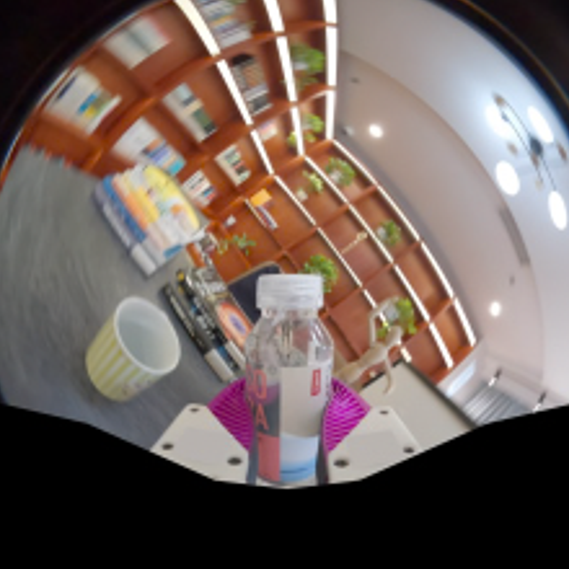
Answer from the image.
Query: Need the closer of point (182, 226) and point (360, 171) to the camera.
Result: Point (182, 226).
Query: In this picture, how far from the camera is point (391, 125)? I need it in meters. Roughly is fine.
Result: About 1.5m from the camera.
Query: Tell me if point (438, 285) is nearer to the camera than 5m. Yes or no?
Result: yes
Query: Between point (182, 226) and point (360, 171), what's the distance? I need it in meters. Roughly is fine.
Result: They're about 2.5m apart.
